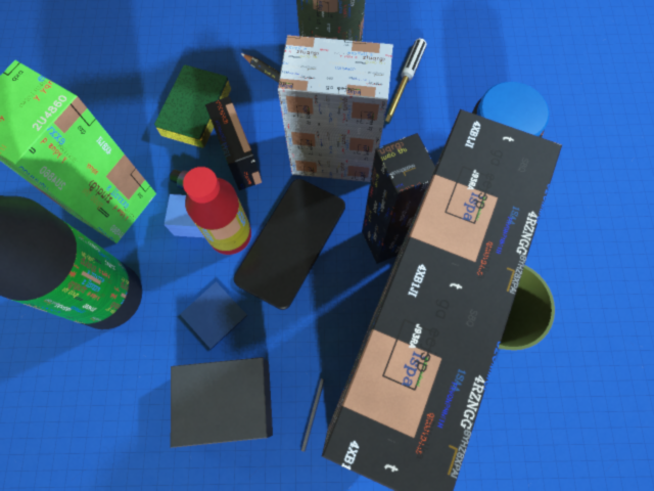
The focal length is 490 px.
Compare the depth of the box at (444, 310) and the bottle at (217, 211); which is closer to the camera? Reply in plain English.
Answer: The box is in front.
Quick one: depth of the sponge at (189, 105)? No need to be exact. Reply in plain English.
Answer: That's 0.60 m.
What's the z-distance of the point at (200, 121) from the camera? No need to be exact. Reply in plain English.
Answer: Somewhere near 0.59 m.
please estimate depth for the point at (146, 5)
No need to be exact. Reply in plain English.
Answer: It's about 0.68 m away.
